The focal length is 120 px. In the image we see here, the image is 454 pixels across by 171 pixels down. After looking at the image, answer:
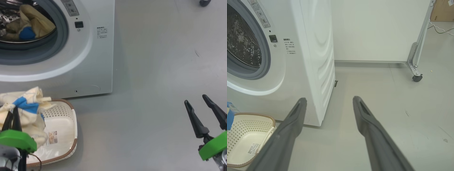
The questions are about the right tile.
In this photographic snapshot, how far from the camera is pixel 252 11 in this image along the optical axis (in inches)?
12.07

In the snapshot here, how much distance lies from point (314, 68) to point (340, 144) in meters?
0.379

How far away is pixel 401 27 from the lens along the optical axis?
85.7 centimetres

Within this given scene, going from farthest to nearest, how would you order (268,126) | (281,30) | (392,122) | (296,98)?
1. (392,122)
2. (268,126)
3. (296,98)
4. (281,30)

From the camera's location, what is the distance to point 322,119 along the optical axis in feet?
2.030

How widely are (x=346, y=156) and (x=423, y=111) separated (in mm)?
521

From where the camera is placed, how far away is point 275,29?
32.6 centimetres

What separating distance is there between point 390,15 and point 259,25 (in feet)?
2.685

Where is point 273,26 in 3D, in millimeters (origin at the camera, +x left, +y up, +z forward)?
(193, 171, 320)

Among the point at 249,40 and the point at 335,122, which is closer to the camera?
the point at 249,40

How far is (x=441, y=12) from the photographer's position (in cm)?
190.6

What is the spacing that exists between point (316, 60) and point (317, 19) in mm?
155

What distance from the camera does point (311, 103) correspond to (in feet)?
1.629

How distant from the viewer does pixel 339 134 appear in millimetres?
601

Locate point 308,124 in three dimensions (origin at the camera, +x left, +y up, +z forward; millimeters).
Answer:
(170, -208, 613)

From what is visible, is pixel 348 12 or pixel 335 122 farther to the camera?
pixel 348 12

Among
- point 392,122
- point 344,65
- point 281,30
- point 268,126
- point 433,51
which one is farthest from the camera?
point 433,51

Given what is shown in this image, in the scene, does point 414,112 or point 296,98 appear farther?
point 414,112

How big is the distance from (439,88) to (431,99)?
0.158m

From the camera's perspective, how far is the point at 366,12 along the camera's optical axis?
0.808 meters

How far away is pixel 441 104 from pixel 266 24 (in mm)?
977

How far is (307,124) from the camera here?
2.028 ft

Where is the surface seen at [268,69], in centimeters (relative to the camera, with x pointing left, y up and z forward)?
(28.6, 6.1, 43.8)
